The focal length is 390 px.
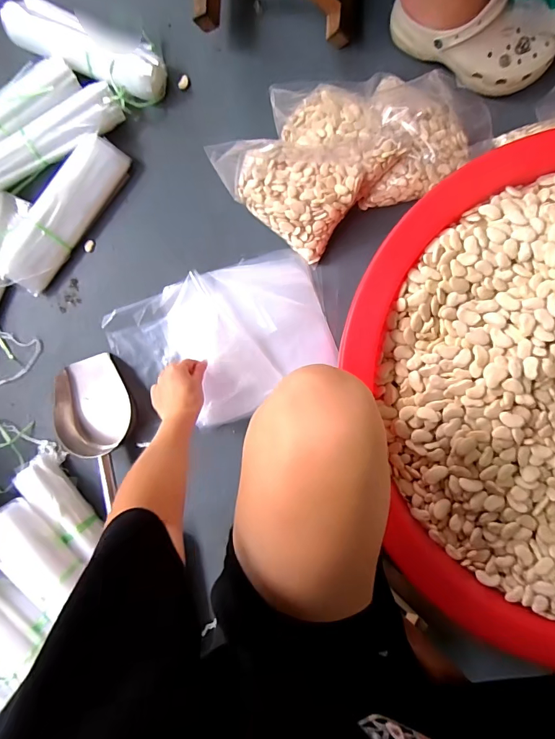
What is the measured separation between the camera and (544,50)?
0.56 m

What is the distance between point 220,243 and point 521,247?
1.581 feet

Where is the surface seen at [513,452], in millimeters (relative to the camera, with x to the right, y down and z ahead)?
(252, 87, 414)

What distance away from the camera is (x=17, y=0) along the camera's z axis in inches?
25.36

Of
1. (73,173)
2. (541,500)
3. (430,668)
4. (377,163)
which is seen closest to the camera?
(541,500)

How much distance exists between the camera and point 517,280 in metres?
0.41

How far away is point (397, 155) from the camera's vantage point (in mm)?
582

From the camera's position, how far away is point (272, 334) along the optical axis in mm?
655

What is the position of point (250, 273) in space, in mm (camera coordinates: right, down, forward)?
(-45, -164, 659)

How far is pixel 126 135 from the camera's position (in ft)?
2.21

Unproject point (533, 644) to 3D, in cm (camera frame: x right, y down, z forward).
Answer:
(26.8, 28.6, 41.4)

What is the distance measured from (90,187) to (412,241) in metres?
0.53

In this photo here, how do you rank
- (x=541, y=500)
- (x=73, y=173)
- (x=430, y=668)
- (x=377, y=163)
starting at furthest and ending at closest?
(x=73, y=173)
(x=377, y=163)
(x=430, y=668)
(x=541, y=500)

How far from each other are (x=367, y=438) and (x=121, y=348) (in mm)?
549

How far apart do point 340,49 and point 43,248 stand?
605mm

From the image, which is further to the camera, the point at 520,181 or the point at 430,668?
the point at 430,668

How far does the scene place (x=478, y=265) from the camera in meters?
0.41

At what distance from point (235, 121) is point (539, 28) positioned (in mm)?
486

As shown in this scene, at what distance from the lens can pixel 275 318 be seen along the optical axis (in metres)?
0.65

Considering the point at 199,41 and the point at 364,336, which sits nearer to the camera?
the point at 364,336

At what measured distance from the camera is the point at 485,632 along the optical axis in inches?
16.35

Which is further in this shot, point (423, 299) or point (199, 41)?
point (199, 41)

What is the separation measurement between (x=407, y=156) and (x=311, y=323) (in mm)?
299
